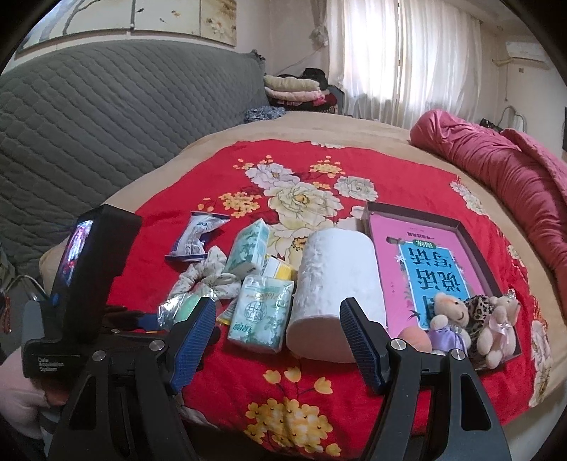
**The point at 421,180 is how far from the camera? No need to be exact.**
541 millimeters.

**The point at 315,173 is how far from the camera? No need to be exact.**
547 millimeters.

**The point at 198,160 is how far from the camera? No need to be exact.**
658 millimeters.

